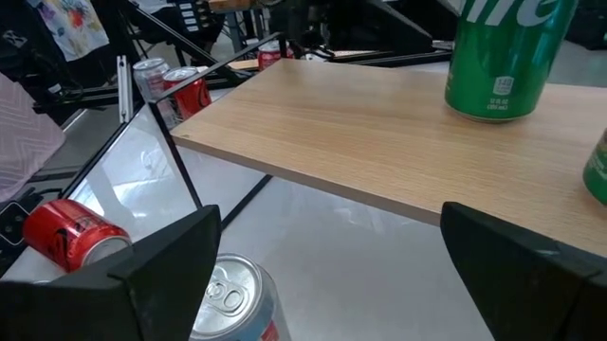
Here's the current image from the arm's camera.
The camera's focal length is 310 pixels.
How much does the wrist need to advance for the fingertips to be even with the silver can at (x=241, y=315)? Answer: 32 mm
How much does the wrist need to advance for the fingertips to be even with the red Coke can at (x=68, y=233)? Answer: 173 mm
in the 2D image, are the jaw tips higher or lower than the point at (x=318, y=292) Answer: higher
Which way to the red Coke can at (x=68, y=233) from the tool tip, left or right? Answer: left
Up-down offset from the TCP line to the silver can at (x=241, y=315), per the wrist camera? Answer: 76 mm down
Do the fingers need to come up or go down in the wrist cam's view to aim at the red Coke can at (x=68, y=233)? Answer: down
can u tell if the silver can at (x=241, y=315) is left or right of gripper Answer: left
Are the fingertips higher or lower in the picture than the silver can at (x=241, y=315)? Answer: higher
